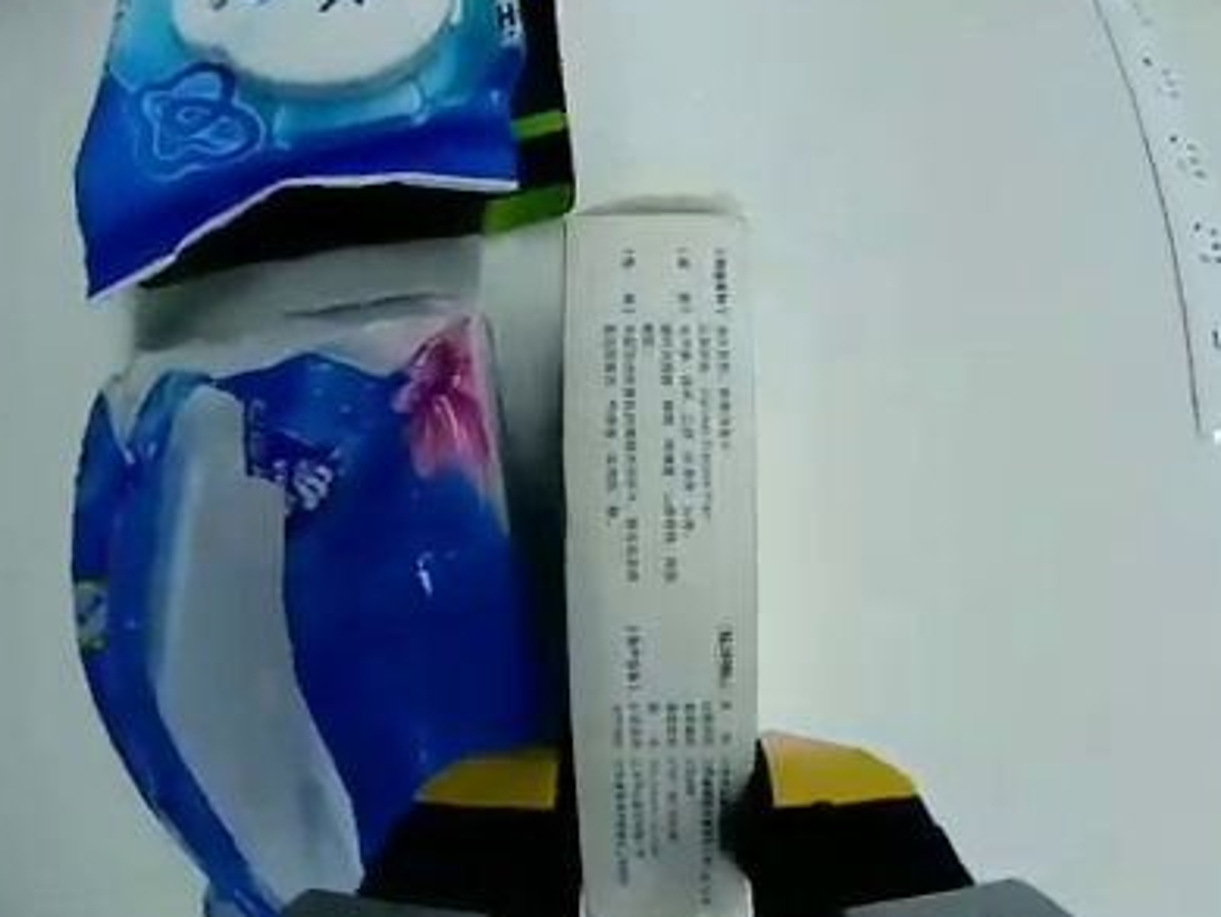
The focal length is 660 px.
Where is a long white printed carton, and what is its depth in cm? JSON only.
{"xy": [652, 496], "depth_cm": 9.5}
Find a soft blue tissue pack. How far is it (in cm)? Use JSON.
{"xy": [255, 593], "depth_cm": 8.5}
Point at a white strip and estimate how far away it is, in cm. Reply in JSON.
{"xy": [1163, 151], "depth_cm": 19.8}
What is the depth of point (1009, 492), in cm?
17.4
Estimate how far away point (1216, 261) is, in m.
0.201
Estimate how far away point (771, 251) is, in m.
0.163
